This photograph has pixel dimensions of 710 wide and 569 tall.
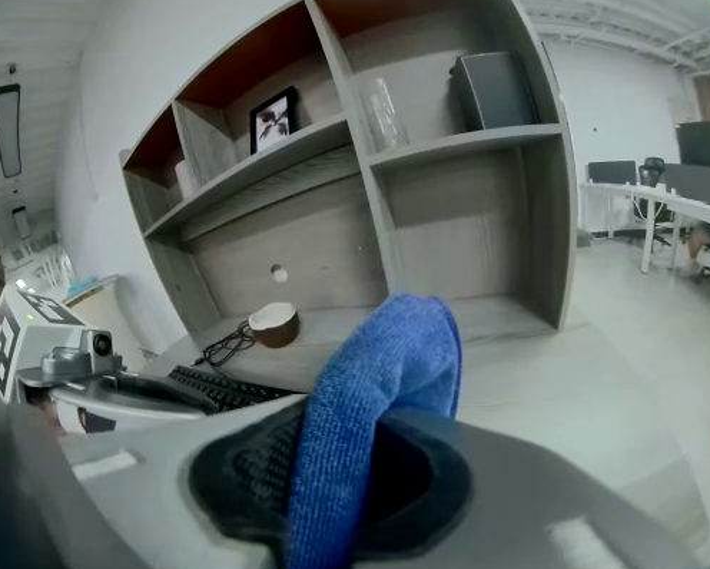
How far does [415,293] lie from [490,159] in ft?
0.950

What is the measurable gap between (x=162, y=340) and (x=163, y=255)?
102.8 centimetres

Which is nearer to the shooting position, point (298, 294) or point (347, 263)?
point (347, 263)

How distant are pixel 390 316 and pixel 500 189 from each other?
0.382 m

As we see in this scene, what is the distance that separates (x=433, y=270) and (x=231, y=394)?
1.372 feet

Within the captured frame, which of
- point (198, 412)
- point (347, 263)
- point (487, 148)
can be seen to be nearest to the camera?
point (198, 412)

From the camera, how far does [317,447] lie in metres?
0.067

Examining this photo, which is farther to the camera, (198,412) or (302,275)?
(302,275)

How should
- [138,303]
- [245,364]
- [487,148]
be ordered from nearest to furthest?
1. [487,148]
2. [245,364]
3. [138,303]

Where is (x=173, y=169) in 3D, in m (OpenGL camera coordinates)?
(-0.532, 0.350, -0.476)

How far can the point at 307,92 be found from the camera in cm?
33.3

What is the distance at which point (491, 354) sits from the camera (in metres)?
0.272

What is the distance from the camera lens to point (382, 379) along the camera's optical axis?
0.077 meters

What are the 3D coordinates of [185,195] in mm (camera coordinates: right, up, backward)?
(-372, 202, -379)

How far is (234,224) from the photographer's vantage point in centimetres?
50.4

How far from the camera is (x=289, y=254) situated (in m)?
0.500

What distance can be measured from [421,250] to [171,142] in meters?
0.681

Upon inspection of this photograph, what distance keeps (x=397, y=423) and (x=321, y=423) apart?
29mm

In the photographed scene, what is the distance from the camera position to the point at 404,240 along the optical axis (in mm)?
413

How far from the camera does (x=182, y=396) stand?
0.104 m

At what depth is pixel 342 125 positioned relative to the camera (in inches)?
9.92

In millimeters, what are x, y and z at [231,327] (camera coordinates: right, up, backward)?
(-362, -125, -565)

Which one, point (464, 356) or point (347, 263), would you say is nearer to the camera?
point (464, 356)
